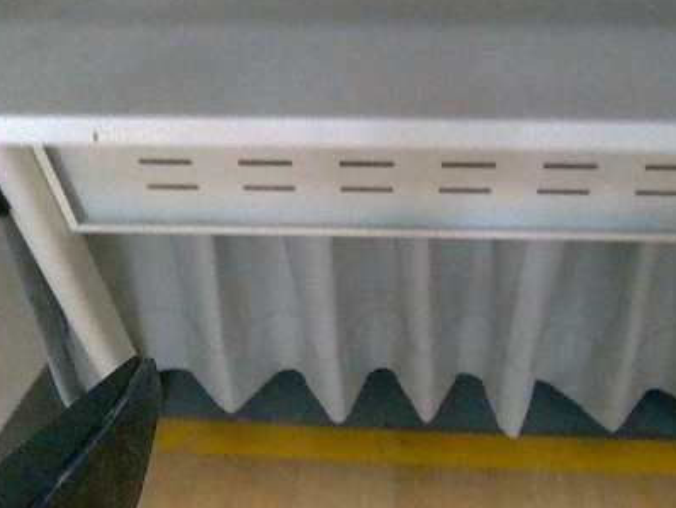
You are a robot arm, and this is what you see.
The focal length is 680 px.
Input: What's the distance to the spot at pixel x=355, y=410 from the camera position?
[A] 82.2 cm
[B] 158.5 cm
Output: [A]
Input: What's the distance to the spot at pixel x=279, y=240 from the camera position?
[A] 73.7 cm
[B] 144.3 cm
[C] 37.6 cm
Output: [A]
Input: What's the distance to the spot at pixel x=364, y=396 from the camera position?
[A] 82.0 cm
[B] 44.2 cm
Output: [A]
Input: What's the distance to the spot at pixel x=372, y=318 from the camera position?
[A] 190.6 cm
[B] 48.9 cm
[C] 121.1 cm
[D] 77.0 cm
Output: [D]
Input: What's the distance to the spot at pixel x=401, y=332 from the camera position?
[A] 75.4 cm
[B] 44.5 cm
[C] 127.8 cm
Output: [A]
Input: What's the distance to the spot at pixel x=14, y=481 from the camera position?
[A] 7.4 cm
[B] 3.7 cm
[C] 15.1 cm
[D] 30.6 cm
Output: [A]
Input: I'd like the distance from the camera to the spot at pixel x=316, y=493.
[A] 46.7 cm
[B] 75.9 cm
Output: [B]
